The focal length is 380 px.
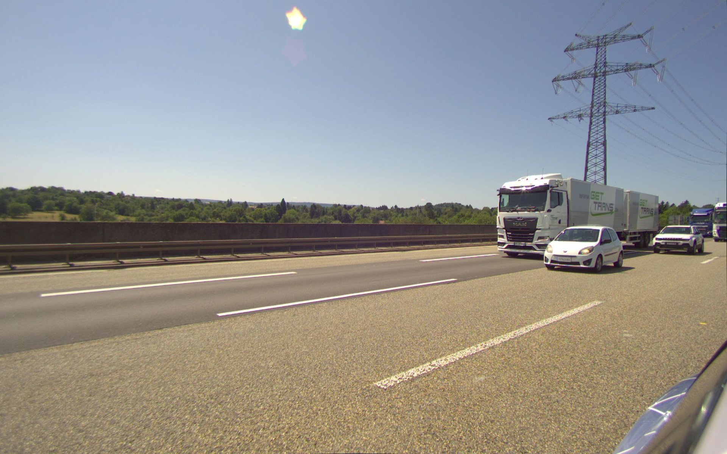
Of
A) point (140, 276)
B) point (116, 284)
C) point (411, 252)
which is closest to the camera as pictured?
point (116, 284)

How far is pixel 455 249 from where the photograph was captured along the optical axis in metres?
21.6

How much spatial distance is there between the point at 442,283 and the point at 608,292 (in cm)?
358

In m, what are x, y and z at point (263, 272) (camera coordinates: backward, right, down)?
(-11.39, -2.88, 1.47)

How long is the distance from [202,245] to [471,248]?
51.2 ft

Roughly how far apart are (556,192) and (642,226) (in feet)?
41.7

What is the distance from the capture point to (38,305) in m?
6.65

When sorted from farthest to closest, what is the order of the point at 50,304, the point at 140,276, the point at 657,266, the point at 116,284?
the point at 657,266 > the point at 140,276 > the point at 116,284 > the point at 50,304

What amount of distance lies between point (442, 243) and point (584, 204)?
30.0 ft

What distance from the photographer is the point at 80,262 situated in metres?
12.3

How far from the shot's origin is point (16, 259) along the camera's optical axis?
462 inches

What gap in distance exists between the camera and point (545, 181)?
16.3 meters

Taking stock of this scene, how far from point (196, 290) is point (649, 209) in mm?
29001

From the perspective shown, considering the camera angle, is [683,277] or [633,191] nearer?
[683,277]

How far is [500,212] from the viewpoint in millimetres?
17592

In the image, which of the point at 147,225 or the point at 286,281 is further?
the point at 147,225

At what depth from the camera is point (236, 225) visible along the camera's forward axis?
1630 centimetres

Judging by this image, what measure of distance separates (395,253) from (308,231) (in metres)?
4.50

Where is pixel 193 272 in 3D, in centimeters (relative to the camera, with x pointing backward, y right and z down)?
(-1123, -492, 144)

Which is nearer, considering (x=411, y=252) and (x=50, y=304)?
(x=50, y=304)

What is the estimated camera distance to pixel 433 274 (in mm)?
10987

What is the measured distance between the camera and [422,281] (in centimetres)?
969

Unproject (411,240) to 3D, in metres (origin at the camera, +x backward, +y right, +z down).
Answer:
(-21.95, 3.11, 1.01)
